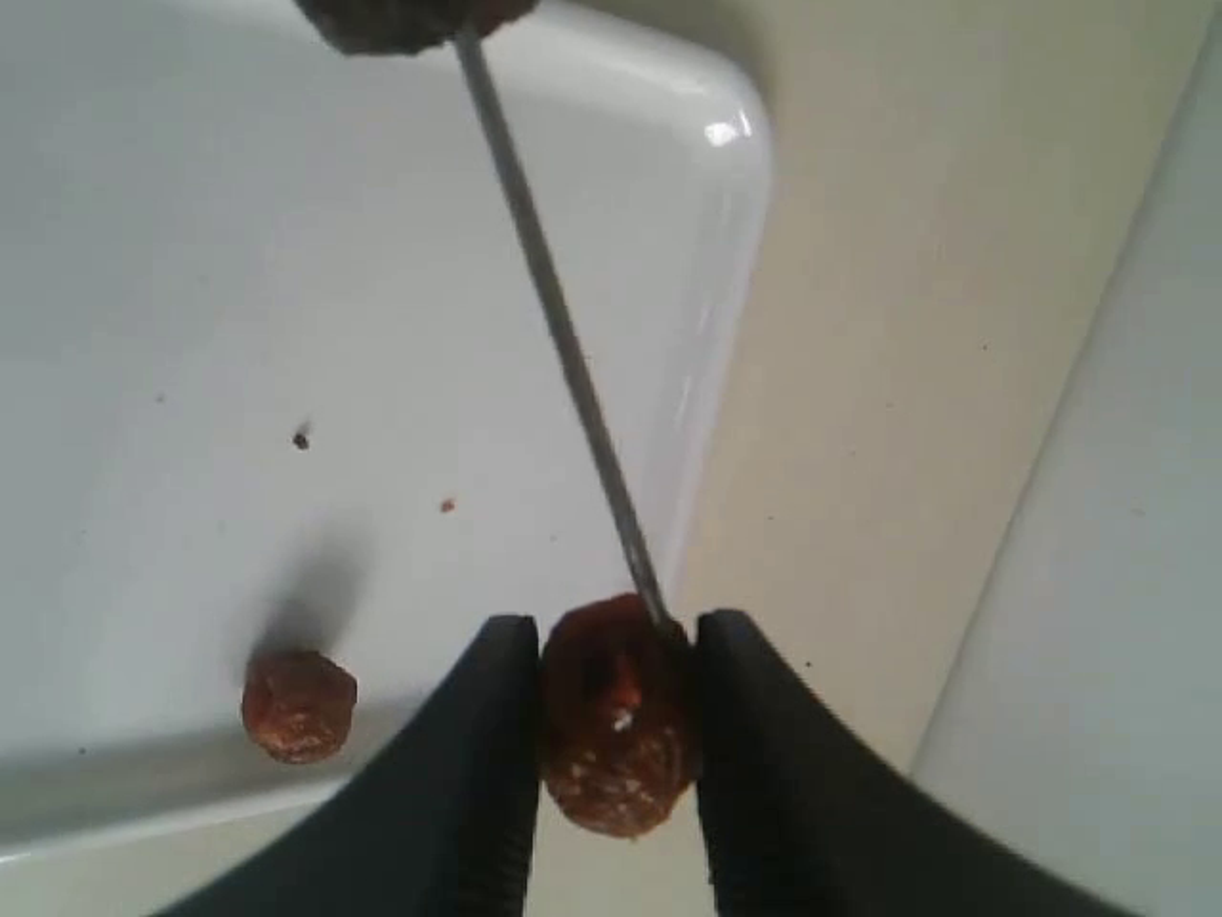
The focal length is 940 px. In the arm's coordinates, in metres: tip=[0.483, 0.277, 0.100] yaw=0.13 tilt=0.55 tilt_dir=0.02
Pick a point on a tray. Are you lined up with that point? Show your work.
Tray: pixel (260, 249)
Going straight down, the gripper lands at: (620, 684)
Error right in the image ≈ -0.013 m
Error up in the image ≈ 0.032 m
Image right, in the arm's axes = (cos(yaw), sin(yaw)) = (cos(0.13), sin(0.13)) = (0.992, 0.130)
Image up, in the arm's axes = (-sin(yaw), cos(yaw)) = (-0.130, 0.992)
Move = error right × image right + error up × image up = -0.013 × (0.992, 0.130) + 0.032 × (-0.130, 0.992) = (-0.017, 0.030) m
Target = tip + move = (0.483, 0.277) + (-0.017, 0.030) = (0.466, 0.307) m
Distance to move = √((-0.017)² + 0.030²) = 0.034 m
Lined up (within 0.02 m)? 0.034 ≥ 0.02, so no
